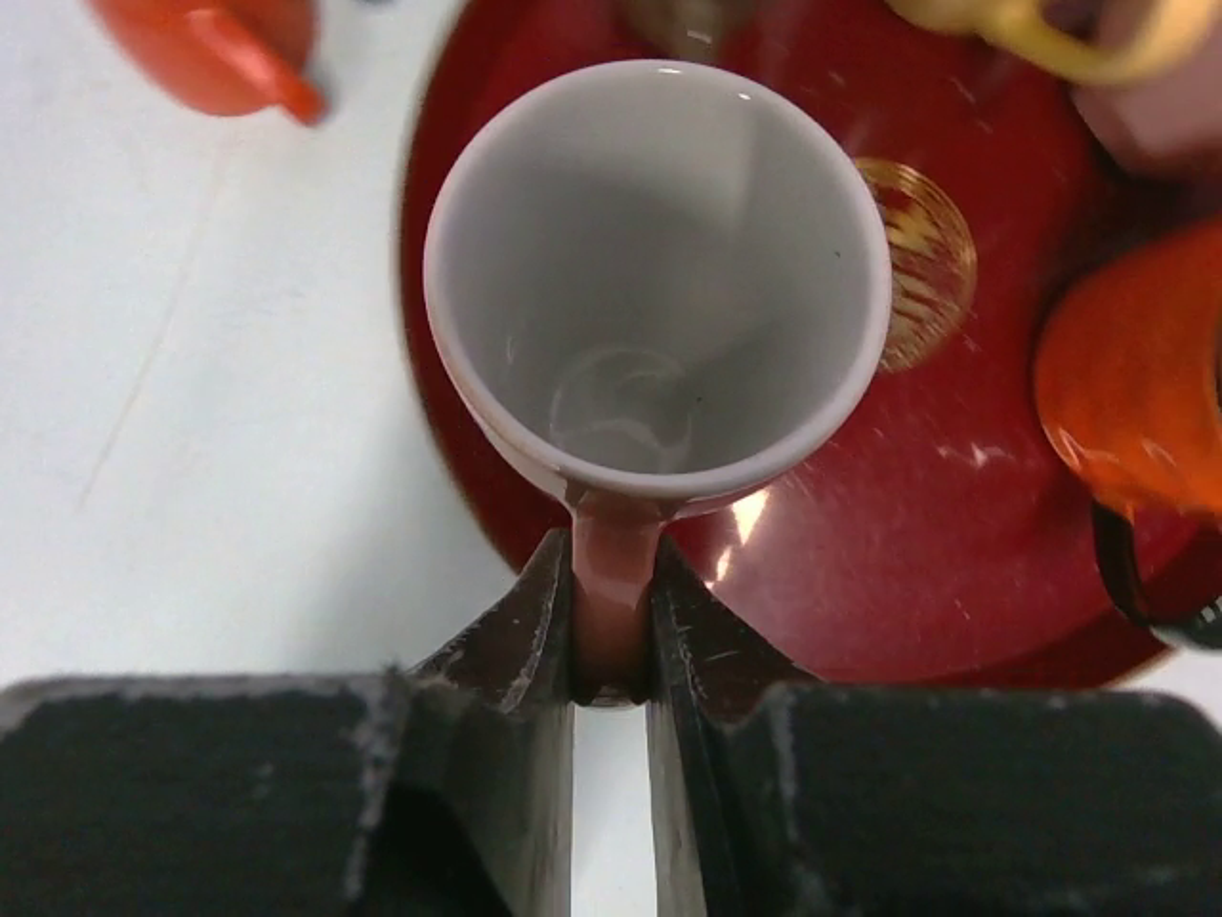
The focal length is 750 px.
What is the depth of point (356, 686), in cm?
3.6
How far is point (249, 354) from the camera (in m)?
0.256
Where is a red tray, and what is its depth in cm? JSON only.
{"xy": [917, 554], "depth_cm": 24.9}
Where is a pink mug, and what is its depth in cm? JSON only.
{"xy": [659, 287], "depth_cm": 14.8}
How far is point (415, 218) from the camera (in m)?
0.231
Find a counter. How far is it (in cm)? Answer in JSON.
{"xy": [191, 383], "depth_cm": 25.7}
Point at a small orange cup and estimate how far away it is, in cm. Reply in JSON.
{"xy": [210, 48], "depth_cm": 21.9}
